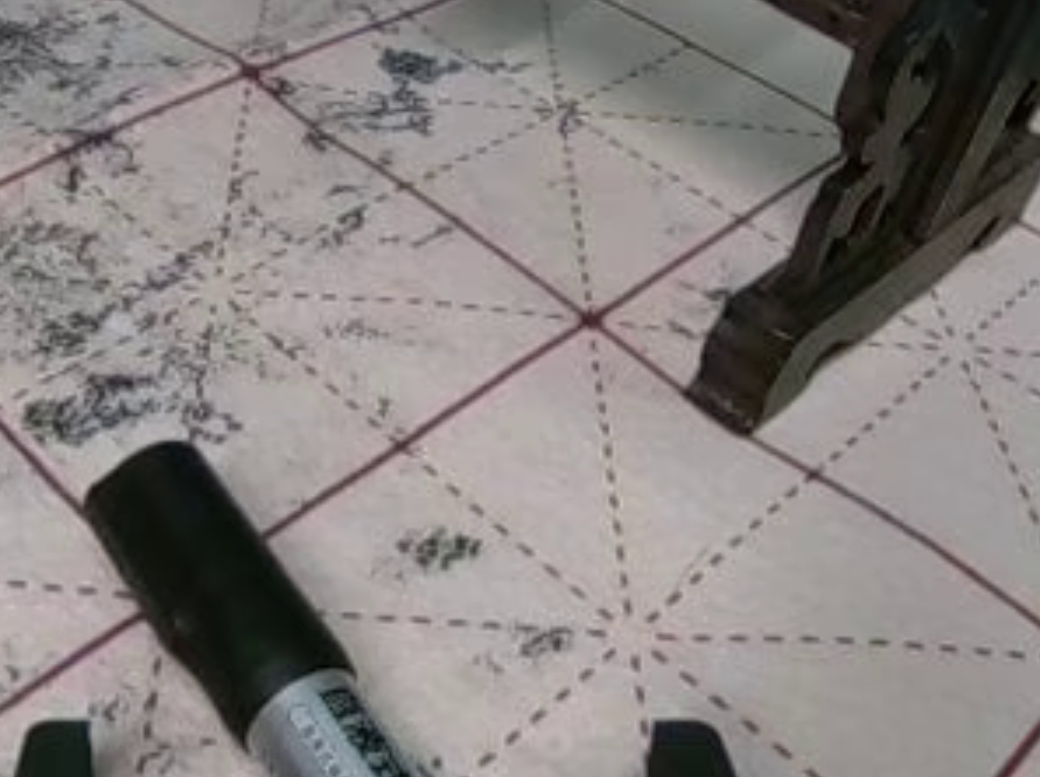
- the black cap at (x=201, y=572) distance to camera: 194 mm
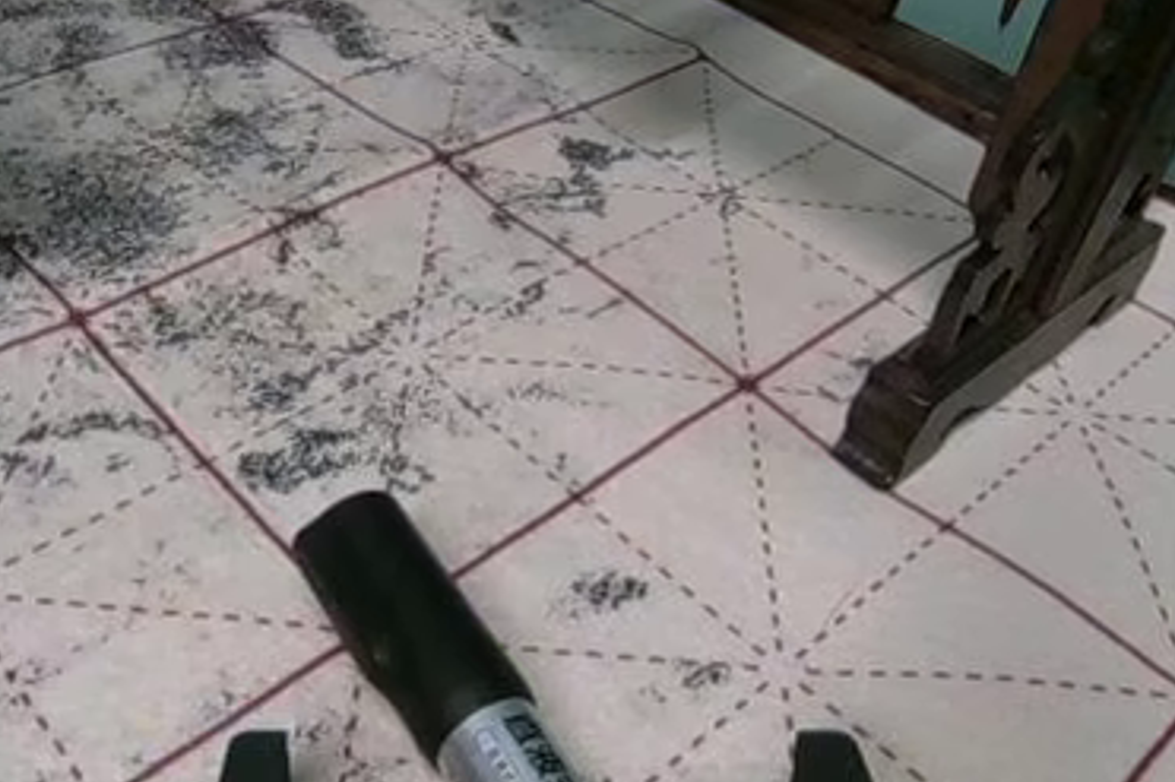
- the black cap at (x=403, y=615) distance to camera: 194 mm
